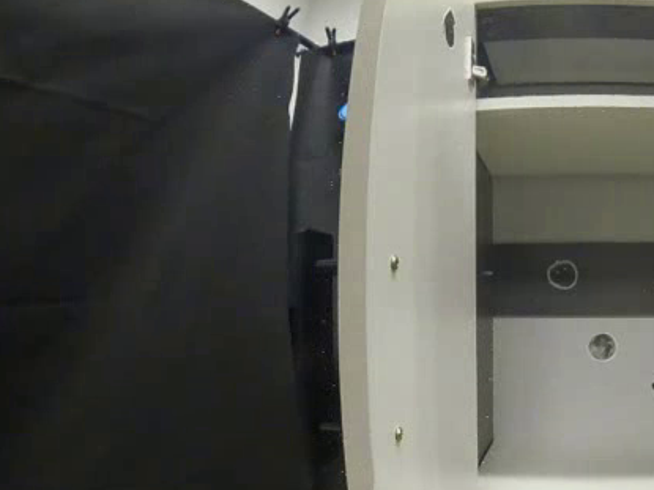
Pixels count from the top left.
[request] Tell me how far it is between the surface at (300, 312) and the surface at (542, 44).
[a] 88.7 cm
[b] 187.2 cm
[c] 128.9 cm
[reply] a
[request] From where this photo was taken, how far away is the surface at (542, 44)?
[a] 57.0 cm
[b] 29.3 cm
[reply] a
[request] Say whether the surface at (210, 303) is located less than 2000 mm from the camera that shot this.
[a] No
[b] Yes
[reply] b
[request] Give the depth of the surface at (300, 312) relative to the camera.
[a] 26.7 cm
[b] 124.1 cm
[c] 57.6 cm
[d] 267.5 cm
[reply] b
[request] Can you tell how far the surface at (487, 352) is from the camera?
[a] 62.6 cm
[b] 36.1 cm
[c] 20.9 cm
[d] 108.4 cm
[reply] a
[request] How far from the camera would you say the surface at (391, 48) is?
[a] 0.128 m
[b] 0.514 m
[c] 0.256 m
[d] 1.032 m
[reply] c
